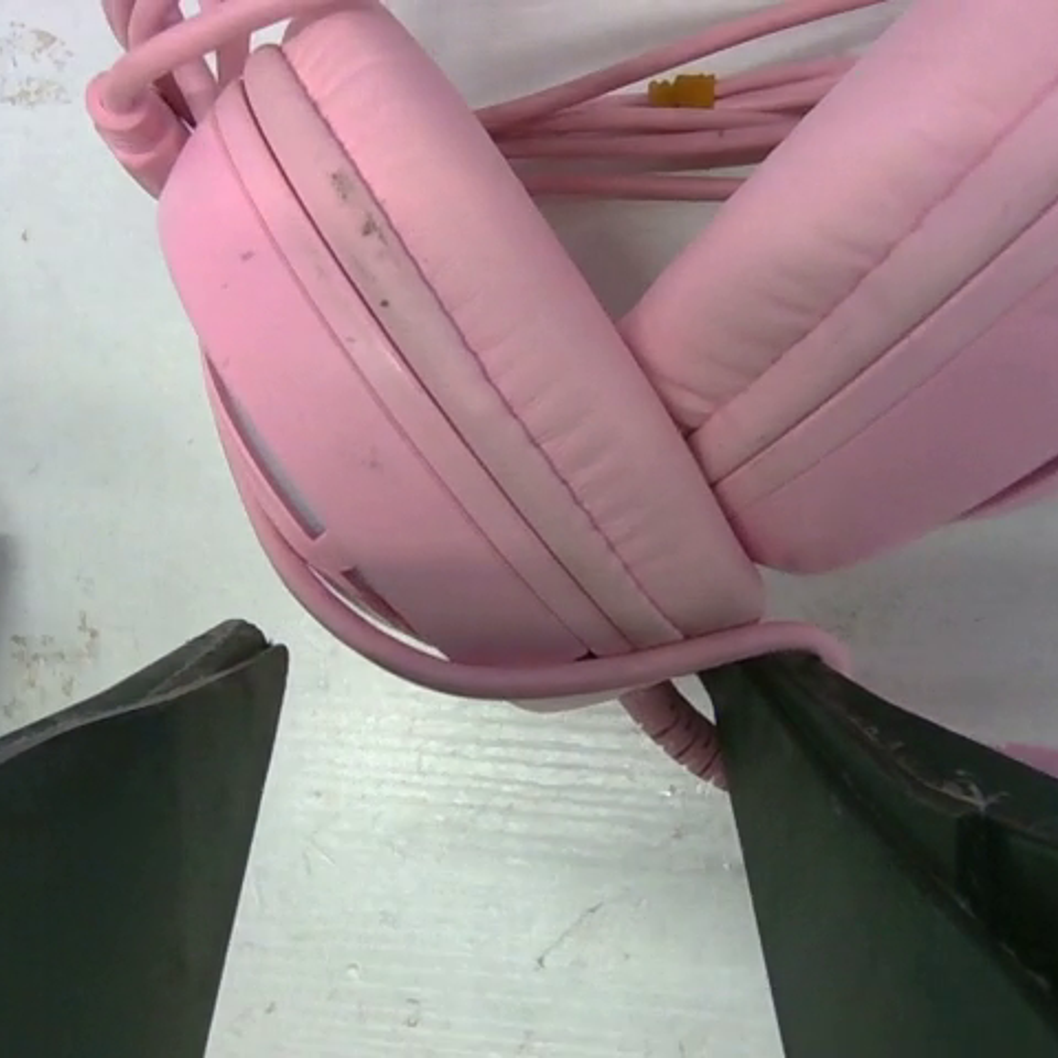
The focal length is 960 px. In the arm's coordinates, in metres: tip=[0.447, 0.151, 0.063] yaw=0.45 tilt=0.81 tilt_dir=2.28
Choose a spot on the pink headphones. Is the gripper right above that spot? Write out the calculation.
Pink headphones: at (1010, 243)
Spot straight below the gripper: (564, 591)
Error right in the picture ~ 0.062 m
Error up in the picture ~ 0.050 m
Picture right, in the arm's axes = (cos(yaw), sin(yaw)) = (cos(0.45), sin(0.45)) = (0.900, 0.435)
Picture up, in the arm's axes = (-sin(yaw), cos(yaw)) = (-0.435, 0.900)
Move = error right * picture right + error up * picture up = 0.062 * (0.900, 0.435) + 0.050 * (-0.435, 0.900) = (0.034, 0.072) m
Goal = tip + move = (0.447, 0.151) + (0.034, 0.072) = (0.481, 0.223) m
Length of the move = sqrt(0.034**2 + 0.072**2) = 0.080 m
Lined up (within 0.02 m)? 0.080 >= 0.02, so no
